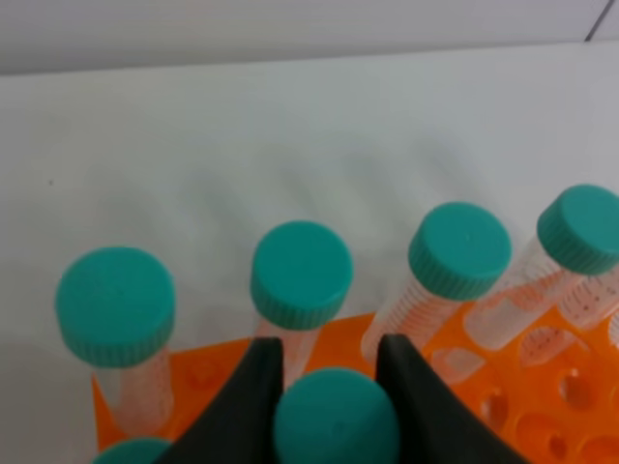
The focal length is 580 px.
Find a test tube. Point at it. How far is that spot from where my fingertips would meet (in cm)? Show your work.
Where the fingertips would meet: at (330, 377), depth ≈ 12.4 cm
Test tube: at (336, 419), depth ≈ 9.5 cm
Ahead = object depth − fingertip depth = 9.5 − 12.4 = -2.9 cm
Right of the fingertips ≈ 0.0 cm
Down from the fingertips ≈ 0.0 cm
Distance = √(ahead² + right² + down²) = √((-2.9)² + 0.0² + 0.0²) = 2.9 cm
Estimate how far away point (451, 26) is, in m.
0.353
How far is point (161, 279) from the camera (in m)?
0.117
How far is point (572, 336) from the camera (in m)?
0.205
